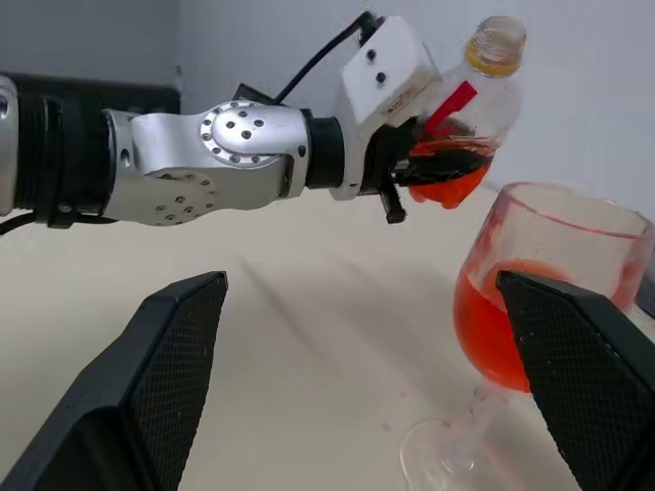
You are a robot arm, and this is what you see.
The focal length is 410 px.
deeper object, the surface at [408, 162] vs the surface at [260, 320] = The surface at [260, 320]
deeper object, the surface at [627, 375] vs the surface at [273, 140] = The surface at [273, 140]
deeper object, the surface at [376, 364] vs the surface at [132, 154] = The surface at [376, 364]
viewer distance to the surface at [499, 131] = 25.4 cm
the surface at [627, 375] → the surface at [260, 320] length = 31.1 cm
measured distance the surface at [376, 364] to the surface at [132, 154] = 23.4 cm
